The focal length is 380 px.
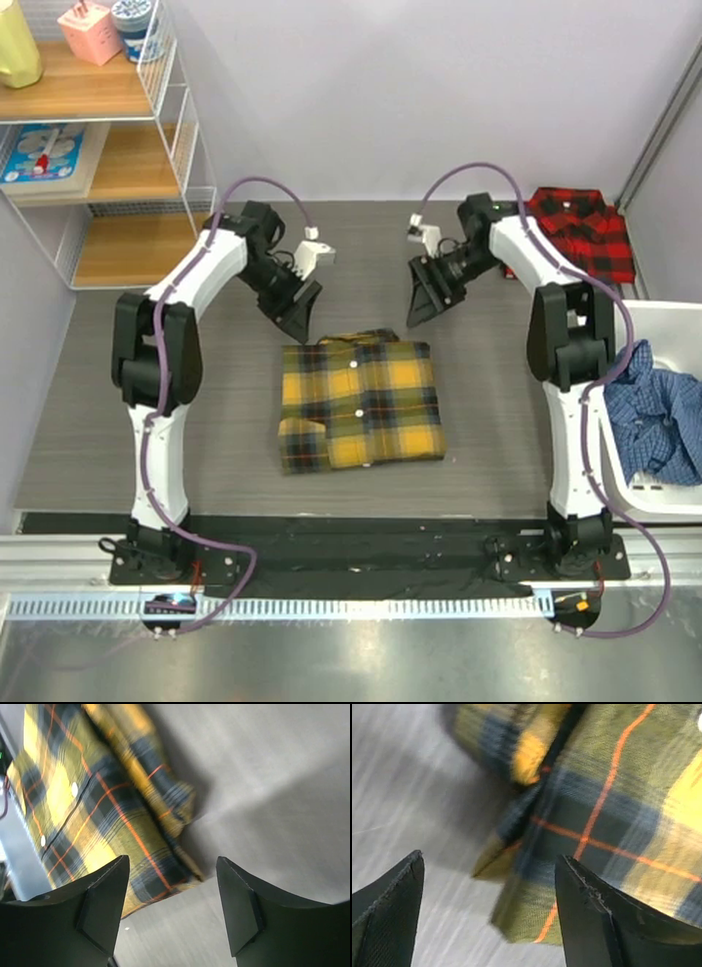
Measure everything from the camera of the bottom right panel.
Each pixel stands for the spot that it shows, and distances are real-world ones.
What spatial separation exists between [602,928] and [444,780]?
0.128 m

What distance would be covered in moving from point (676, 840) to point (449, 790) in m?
0.117

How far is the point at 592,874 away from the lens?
122 millimetres

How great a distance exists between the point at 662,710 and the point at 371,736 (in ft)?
0.423

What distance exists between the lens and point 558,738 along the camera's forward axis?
0.163m

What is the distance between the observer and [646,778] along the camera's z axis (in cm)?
17.6

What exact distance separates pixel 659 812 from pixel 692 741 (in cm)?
3.5

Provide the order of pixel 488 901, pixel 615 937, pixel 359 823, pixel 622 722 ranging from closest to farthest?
pixel 615 937
pixel 622 722
pixel 359 823
pixel 488 901

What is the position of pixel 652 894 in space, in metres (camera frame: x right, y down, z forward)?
(0.066, 0.031, 0.210)

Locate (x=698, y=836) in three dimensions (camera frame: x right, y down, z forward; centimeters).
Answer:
(8.8, 0.0, 20.2)

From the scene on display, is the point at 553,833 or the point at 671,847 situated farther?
the point at 671,847

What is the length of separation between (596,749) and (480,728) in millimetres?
51

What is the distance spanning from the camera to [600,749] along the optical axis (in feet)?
0.534

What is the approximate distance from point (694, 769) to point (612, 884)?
66mm

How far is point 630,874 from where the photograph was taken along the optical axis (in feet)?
0.640

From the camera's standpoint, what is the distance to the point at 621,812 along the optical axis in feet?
0.581

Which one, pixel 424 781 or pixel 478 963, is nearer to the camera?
pixel 424 781

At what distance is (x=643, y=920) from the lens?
85 mm

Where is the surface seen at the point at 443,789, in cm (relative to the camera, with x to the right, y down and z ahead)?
(-4.3, -2.4, 19.4)

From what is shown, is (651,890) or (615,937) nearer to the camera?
(615,937)

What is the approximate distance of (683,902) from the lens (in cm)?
22.2

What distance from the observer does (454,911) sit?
230 mm

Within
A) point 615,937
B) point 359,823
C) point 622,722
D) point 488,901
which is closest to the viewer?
point 615,937
